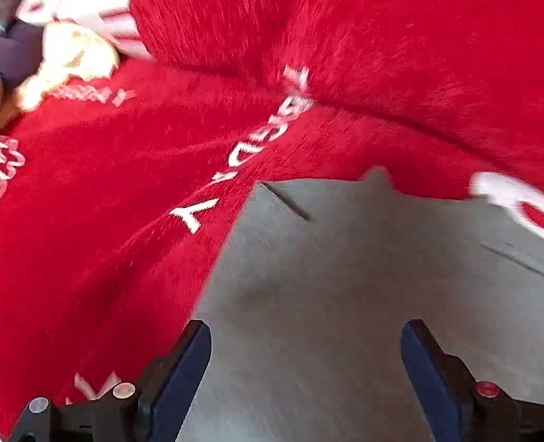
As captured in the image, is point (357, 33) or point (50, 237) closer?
point (357, 33)

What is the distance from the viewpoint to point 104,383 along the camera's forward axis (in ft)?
0.625

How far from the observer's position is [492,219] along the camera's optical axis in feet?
0.603

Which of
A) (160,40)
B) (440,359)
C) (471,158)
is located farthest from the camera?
(160,40)

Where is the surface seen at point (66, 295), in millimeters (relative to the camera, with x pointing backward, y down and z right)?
(-235, 61, -181)

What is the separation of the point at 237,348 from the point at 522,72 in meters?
0.227

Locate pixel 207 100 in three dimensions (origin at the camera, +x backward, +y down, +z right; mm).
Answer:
(-310, -123, -67)

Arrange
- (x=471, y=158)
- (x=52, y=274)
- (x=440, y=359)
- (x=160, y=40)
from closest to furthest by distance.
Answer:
(x=440, y=359) < (x=471, y=158) < (x=52, y=274) < (x=160, y=40)

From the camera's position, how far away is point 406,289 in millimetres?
171

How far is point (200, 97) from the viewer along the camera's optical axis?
0.313 meters

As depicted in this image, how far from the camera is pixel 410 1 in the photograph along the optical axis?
14.2cm

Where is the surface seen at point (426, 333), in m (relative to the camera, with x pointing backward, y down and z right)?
(-0.093, 0.037, 0.050)

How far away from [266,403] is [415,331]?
0.098 meters

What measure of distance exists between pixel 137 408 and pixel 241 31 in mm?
275

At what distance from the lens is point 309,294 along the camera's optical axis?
0.180 meters

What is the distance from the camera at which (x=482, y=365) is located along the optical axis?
140 mm

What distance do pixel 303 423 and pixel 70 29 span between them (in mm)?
508

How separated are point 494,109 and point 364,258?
12.8cm

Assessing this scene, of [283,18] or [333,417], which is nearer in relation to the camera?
[333,417]

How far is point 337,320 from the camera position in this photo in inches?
6.68

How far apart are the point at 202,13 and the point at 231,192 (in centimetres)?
16.3

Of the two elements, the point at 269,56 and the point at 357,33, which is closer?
the point at 357,33

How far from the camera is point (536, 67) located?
4.52 inches
